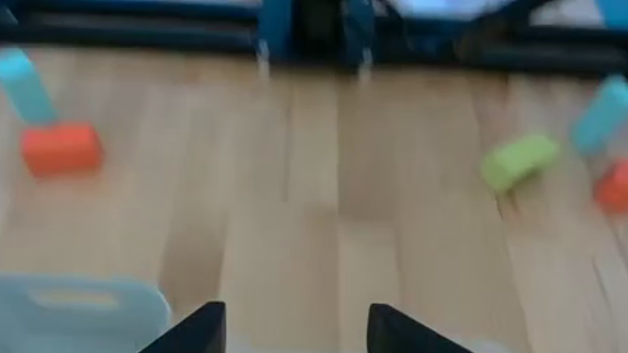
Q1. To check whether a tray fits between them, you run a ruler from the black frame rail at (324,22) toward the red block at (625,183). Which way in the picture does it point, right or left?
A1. Right.

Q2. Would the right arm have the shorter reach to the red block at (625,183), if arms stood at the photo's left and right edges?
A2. Yes.

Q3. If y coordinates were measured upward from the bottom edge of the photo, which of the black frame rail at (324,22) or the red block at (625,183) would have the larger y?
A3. The black frame rail.

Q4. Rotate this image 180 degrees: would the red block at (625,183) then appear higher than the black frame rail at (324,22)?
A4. Yes.

